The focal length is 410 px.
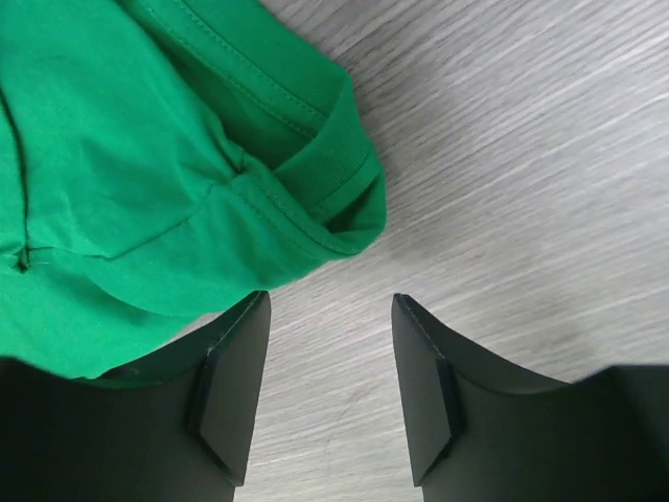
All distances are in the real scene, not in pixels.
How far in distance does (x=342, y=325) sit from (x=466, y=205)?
8.0 centimetres

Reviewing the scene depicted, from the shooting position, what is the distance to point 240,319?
10.9cm

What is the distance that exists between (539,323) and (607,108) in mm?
87

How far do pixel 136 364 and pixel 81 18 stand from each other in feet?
0.425

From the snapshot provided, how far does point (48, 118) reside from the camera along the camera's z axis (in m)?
0.163

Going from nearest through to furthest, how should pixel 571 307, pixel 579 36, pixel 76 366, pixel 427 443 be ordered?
pixel 427 443
pixel 579 36
pixel 571 307
pixel 76 366

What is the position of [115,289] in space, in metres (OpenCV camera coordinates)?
(-0.100, 0.018, 0.184)

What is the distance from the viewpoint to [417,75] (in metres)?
0.132

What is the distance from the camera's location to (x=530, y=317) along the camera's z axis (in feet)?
0.556

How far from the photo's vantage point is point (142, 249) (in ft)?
0.571

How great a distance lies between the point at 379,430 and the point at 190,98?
0.190 m

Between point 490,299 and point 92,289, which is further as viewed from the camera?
point 92,289

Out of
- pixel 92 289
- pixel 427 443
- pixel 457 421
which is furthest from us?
pixel 92 289

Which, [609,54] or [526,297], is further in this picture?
[526,297]

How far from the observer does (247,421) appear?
0.112 meters

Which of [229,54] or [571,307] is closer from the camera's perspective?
[229,54]

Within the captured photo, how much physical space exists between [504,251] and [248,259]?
3.90 inches

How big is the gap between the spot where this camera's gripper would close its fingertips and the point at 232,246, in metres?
0.044

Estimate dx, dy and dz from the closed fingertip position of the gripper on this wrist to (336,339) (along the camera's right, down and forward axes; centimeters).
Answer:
(0.3, 2.5, 4.8)

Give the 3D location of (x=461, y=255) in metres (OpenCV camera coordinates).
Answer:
(0.049, 0.002, 0.161)

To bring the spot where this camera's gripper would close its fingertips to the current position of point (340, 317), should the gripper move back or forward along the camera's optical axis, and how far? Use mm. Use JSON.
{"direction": "forward", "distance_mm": 40}

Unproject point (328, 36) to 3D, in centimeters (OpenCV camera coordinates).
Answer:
(-0.2, -6.9, 13.1)

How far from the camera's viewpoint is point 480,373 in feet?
0.243

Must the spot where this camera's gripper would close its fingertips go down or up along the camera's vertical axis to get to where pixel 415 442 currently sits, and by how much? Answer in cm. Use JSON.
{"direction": "down", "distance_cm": 3.1}

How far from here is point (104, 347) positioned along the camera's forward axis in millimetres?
210

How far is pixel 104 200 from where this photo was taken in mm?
171
